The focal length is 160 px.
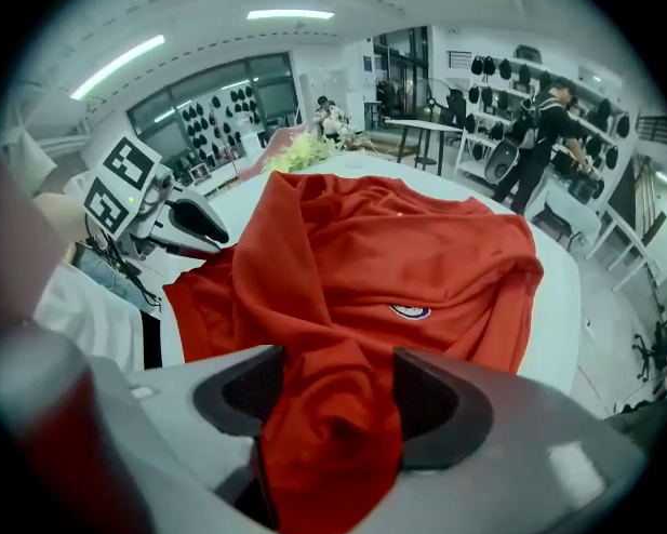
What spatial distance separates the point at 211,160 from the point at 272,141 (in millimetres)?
3081

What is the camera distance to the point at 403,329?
0.127m

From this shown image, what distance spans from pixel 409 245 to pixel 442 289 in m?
0.064

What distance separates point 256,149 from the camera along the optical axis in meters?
2.792

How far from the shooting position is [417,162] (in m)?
2.271

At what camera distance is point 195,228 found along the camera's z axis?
0.211m

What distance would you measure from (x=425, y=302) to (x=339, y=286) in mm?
81

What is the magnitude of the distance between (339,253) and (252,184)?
0.429 meters

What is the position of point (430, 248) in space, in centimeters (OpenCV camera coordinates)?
(11.4, -2.3, 17.5)

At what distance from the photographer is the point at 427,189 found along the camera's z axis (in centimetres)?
28.7

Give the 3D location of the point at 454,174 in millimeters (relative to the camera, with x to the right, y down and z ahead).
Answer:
(1919, -1477, 2042)

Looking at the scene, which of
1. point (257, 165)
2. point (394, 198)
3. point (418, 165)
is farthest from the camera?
point (418, 165)

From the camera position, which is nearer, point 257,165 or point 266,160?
point 266,160

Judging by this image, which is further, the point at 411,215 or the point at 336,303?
the point at 411,215

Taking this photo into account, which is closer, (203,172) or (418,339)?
(418,339)

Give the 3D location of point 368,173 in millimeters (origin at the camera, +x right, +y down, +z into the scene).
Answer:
(83, -226, 360)

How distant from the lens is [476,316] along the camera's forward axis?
0.395 ft

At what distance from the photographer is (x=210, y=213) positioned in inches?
8.32

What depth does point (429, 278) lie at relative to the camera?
0.151 meters

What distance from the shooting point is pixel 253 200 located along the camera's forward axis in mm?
363

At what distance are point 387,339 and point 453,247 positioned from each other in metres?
0.138

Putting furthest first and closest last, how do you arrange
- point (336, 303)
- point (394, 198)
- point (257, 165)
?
point (257, 165)
point (394, 198)
point (336, 303)

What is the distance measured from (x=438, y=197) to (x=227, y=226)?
432mm
